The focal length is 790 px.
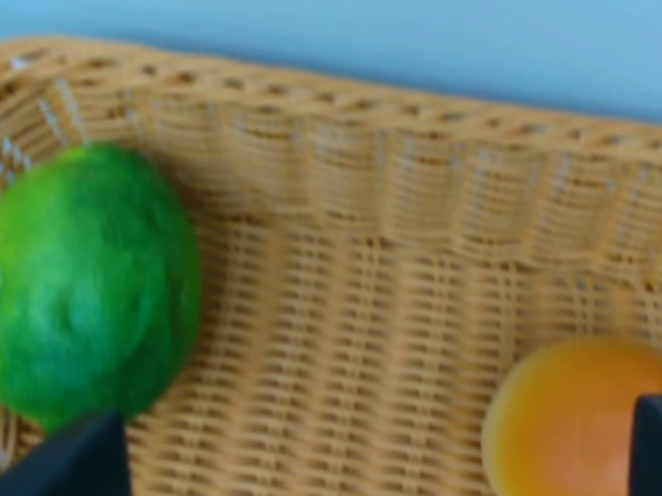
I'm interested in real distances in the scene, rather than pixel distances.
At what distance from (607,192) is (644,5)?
0.065m

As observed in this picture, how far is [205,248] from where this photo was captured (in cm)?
30.0

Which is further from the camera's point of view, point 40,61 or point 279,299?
point 279,299

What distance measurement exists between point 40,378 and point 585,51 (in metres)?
0.198

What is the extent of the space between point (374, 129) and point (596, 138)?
0.235 feet

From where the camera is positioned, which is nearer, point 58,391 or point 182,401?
point 58,391

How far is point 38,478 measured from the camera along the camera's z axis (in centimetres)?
9.6

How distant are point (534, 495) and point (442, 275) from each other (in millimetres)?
88

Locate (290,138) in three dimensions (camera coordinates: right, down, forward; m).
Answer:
(-0.014, -0.037, 0.267)

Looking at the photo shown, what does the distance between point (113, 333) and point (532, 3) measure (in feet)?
0.528

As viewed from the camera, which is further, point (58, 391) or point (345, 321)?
point (345, 321)

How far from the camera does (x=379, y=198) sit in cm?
29.1

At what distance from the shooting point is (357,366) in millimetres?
291

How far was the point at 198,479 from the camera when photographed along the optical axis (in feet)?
0.926

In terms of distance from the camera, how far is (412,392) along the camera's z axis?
290 mm

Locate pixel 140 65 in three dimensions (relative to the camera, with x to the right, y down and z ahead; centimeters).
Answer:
(-6.0, -5.7, 25.1)

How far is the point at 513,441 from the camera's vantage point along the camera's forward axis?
0.252m

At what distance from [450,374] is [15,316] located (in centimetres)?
14.9

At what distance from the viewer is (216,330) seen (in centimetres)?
29.3

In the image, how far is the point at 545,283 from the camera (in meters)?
0.300

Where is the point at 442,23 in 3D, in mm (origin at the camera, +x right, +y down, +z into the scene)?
(36, -73, 255)
